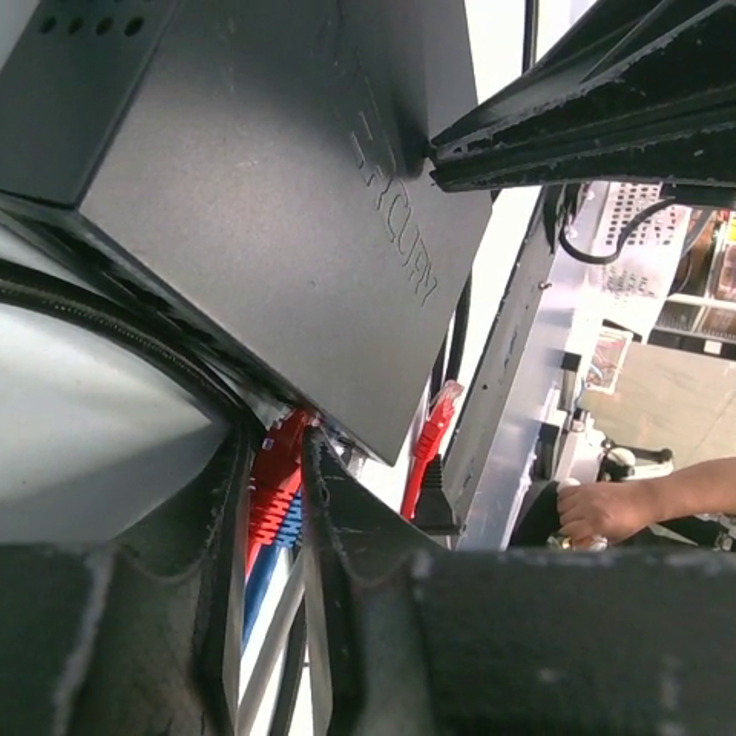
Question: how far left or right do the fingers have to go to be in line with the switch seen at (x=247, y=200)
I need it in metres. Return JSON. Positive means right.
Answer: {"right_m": -0.004}

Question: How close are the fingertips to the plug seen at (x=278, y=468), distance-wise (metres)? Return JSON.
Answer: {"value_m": 0.007}

